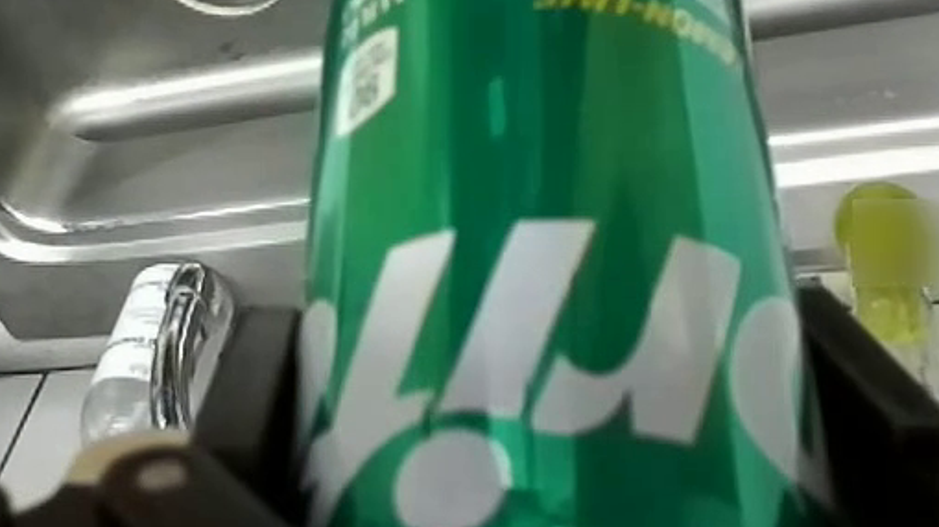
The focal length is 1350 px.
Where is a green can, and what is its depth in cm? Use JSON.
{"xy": [558, 419], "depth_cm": 11.8}
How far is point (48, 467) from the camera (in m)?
0.97
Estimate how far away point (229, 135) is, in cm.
94.0
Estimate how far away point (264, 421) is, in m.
0.13
